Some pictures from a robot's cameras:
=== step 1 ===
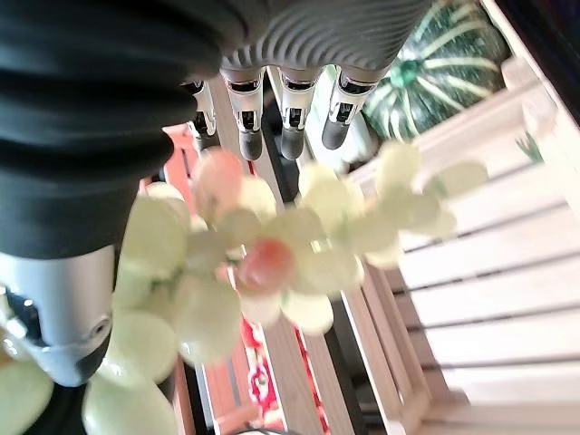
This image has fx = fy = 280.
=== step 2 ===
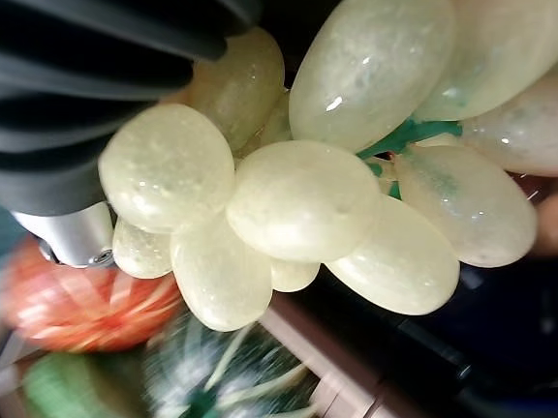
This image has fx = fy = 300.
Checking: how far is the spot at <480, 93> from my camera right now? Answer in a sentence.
Relative to the camera, the spot at <480, 93> sits at a depth of 74 millimeters.

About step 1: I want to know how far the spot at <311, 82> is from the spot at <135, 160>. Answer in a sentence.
Taking depth into account, the spot at <311, 82> and the spot at <135, 160> are 104 millimeters apart.

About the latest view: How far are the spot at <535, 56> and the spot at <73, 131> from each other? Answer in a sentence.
Taking depth into account, the spot at <535, 56> and the spot at <73, 131> are 97 millimeters apart.

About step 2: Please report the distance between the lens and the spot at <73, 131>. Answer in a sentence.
The distance from the camera to the spot at <73, 131> comes out to 63 millimeters.

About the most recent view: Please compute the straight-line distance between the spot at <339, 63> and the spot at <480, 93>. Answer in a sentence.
A string stretched from the spot at <339, 63> to the spot at <480, 93> would measure 34 millimeters.

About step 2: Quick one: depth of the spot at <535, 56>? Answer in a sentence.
The spot at <535, 56> has a depth from the camera of 67 millimeters.

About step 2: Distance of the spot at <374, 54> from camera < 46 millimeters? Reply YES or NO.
NO

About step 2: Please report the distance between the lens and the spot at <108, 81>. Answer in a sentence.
The spot at <108, 81> has a depth from the camera of 55 millimeters.

